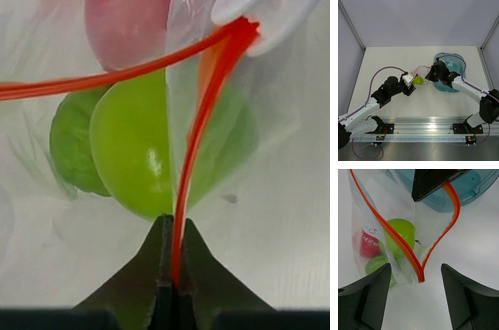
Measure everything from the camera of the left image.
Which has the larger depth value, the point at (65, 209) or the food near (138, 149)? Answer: the point at (65, 209)
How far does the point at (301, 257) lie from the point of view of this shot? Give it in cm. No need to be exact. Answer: roughly 29 cm
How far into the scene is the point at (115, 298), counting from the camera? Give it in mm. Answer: roughly 85 mm
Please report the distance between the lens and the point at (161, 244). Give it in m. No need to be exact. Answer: roughly 0.12 m
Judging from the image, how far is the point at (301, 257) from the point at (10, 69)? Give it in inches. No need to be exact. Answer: roughly 12 in
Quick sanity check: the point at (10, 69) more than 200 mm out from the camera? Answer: yes
